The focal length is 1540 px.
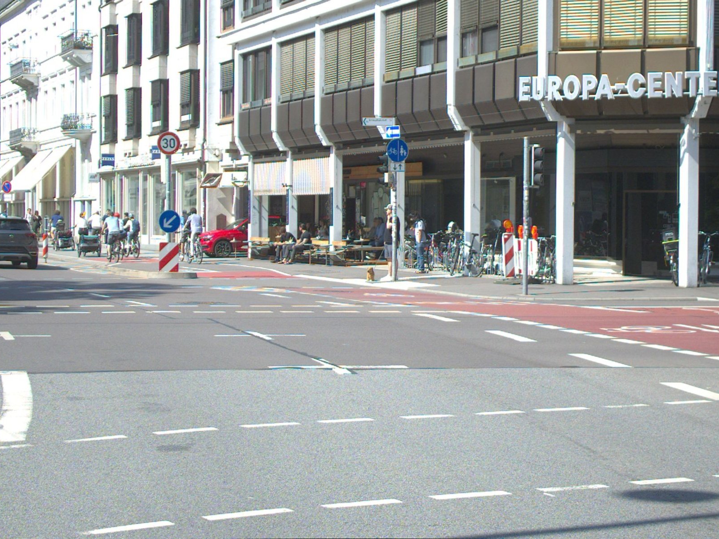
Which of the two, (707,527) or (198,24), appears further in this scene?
(198,24)

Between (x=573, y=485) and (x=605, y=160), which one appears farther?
(x=605, y=160)

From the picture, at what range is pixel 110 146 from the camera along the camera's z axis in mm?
76625

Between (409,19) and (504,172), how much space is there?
506cm

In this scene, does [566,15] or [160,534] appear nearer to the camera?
[160,534]

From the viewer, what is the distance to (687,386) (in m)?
15.0

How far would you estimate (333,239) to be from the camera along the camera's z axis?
161ft

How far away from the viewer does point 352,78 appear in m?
46.6

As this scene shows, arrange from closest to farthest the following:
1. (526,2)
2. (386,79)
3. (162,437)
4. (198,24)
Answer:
(162,437) < (526,2) < (386,79) < (198,24)

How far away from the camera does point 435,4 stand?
4117 cm

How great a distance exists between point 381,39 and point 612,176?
7.73 m

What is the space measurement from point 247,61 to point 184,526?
47903 millimetres

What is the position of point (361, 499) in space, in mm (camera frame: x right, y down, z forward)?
(13, 1299, 8745)

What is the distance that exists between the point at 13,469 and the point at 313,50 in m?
40.7

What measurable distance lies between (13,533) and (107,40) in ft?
233

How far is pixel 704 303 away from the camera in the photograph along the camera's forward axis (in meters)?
27.8

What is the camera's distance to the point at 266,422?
39.1ft

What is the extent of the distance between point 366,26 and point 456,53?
6.08 metres

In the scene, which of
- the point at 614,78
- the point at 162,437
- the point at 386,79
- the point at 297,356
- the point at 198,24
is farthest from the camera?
the point at 198,24

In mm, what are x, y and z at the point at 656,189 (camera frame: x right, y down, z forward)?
(7335, -1952, 38023)

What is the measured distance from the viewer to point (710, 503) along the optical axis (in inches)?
352

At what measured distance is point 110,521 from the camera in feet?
26.7

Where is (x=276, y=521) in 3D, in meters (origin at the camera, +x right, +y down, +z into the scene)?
(-0.43, 1.30, 7.99)
